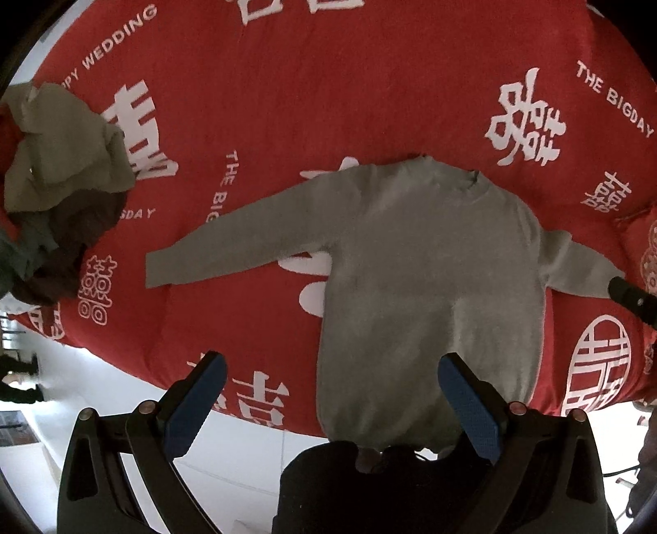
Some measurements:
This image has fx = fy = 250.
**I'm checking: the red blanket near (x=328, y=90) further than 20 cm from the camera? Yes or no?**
Yes

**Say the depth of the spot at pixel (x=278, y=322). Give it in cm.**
39.3 cm

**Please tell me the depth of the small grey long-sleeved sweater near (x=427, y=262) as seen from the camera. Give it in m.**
0.387 m

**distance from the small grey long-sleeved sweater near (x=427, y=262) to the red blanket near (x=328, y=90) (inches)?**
13.0 in

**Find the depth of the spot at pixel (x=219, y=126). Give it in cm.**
41.1 cm

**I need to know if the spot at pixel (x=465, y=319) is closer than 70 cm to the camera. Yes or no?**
Yes

